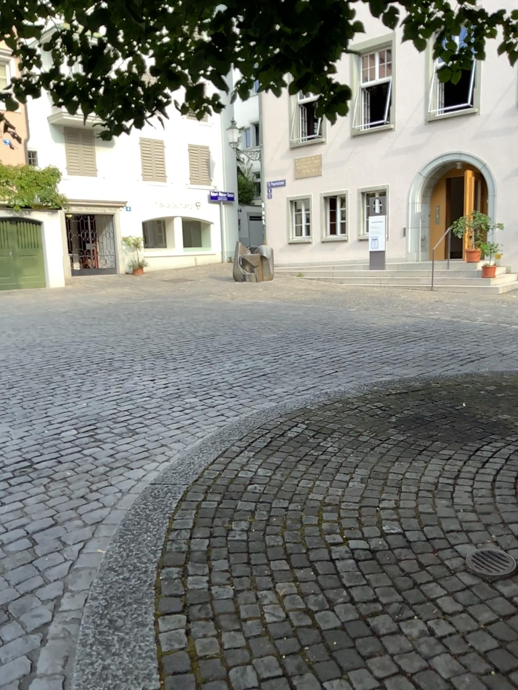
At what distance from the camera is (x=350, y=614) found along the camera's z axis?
2.15 m

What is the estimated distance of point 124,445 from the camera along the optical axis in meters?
4.22

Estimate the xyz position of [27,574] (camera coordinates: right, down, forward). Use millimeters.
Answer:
(-1069, 1061, 2619)

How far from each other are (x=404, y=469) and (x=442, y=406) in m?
1.41

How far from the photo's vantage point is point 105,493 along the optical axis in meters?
3.41

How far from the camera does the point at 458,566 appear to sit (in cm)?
244

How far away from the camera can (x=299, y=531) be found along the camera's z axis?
2766 millimetres

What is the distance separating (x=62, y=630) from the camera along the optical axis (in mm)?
2201

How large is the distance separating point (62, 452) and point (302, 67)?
10.2 ft

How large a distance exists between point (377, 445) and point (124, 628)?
2264 millimetres

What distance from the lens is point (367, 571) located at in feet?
7.97

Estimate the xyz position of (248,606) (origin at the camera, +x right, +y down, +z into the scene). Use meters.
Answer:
(-0.05, 1.02, 2.20)

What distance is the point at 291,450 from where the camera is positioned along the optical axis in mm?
3822

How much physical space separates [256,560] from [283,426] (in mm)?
1843

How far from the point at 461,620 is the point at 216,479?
1614 millimetres

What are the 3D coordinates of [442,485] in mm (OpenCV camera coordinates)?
(1025, 800, 3209)

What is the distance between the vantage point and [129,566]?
2451mm
